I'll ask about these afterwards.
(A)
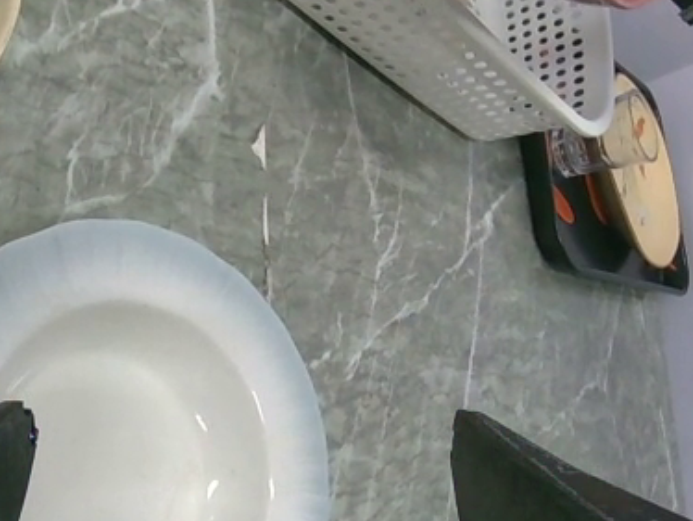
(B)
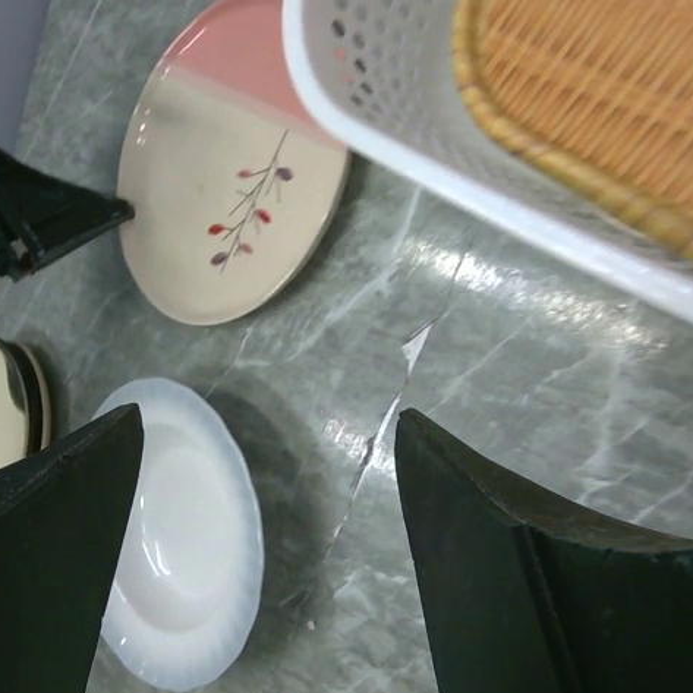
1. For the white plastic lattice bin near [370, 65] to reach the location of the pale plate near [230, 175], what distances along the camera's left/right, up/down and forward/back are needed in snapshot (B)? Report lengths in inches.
Left 2.8 inches, then down 0.5 inches, then forward 4.7 inches
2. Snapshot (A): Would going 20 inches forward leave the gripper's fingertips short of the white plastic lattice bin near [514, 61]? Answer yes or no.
No
